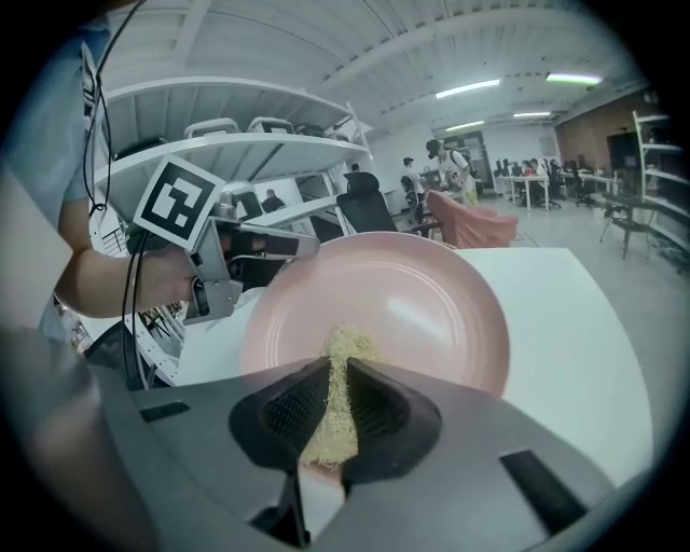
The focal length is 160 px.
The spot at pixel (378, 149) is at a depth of 12.8 ft.
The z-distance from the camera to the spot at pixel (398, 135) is 11.6 ft.
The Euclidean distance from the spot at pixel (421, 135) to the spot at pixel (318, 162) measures 14.2 ft.
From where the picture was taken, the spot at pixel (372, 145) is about 12.7 ft away.
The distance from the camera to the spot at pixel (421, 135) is 11.0 ft.
